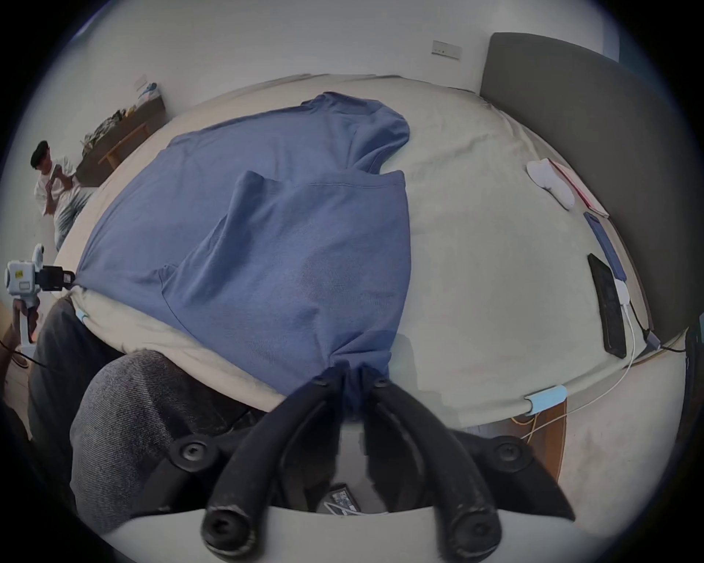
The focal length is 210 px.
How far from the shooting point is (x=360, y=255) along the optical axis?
0.556 ft

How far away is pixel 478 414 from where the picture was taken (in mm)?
124

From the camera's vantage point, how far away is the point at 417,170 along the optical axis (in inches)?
9.43

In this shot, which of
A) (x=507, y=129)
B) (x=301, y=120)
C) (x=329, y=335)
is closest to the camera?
(x=329, y=335)

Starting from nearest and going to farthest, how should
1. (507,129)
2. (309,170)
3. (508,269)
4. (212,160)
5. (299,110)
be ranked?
(508,269) → (309,170) → (212,160) → (299,110) → (507,129)

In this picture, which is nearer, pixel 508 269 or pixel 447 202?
pixel 508 269

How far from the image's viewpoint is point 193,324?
15.3 centimetres

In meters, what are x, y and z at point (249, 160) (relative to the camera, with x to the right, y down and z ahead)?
(-0.154, -0.182, 0.255)

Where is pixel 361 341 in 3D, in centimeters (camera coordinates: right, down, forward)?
(0.6, 3.9, 13.4)

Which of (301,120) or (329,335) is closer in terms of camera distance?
(329,335)

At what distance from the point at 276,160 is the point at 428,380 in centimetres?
31.0

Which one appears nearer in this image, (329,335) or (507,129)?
(329,335)

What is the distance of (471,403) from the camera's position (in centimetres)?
12.7

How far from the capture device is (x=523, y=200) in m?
0.228

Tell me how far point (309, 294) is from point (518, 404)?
20.0 centimetres

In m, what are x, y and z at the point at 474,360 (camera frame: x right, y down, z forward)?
(0.098, 0.063, 0.142)

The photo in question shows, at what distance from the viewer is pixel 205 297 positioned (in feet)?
0.534

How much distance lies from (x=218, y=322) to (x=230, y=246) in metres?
0.073

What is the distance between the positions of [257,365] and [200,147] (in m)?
0.474

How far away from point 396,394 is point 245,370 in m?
0.123

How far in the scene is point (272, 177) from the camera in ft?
0.755

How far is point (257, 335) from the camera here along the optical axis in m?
0.148
